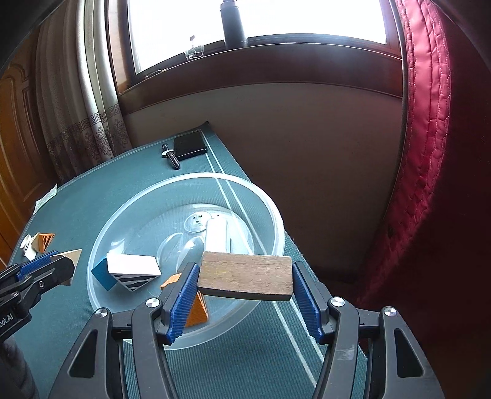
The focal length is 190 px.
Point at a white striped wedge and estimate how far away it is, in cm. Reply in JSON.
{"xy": [135, 272], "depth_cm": 15.9}
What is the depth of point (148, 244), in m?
0.216
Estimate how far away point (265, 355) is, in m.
0.118
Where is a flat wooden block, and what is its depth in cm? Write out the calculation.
Position in the image: (245, 275)
Endpoints: (244, 299), (247, 254)
Apparent span = √((247 − 244)² + (299 − 254)²) = 45 px
True span ≈ 2.8 cm
Distance from the camera = focal length × true span ÷ apparent span = 190 × 2.8 ÷ 45 = 11.8 cm
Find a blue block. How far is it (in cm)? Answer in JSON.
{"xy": [101, 272], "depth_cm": 15.1}
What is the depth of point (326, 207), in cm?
59.3
